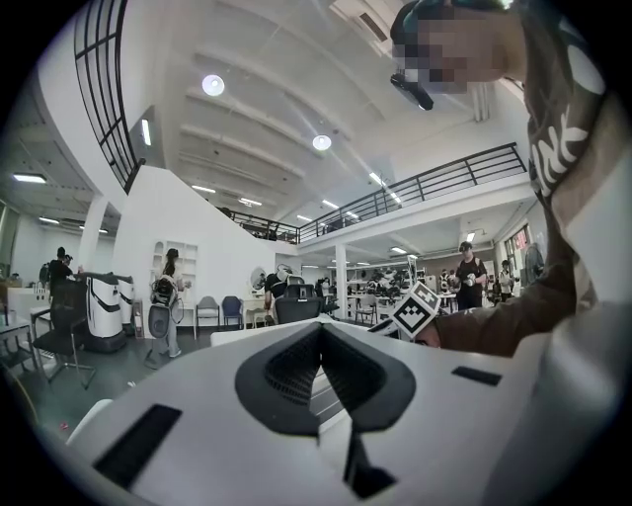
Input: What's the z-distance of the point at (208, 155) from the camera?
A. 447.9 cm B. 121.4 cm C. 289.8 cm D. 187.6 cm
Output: A
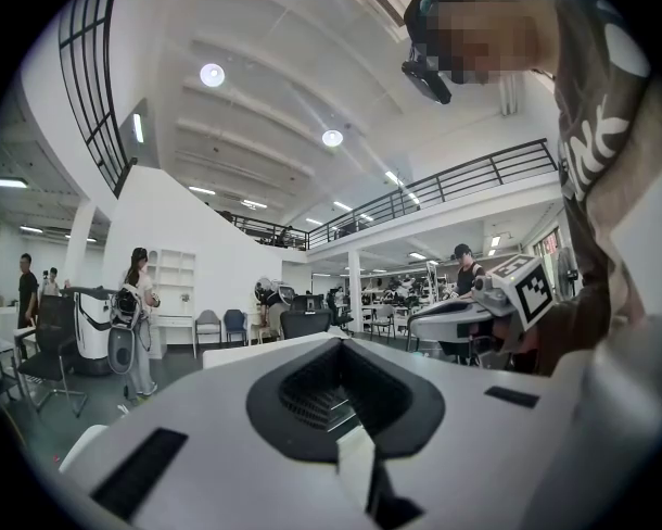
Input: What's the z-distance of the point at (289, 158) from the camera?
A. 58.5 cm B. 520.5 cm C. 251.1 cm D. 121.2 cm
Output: B
